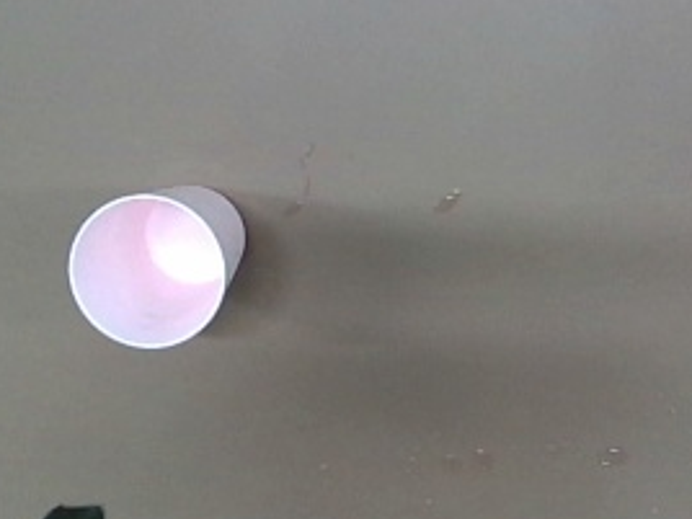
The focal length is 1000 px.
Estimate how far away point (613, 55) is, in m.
0.547
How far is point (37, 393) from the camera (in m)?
0.583
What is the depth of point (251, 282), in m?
0.571
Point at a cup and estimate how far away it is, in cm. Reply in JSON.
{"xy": [156, 259], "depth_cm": 55.8}
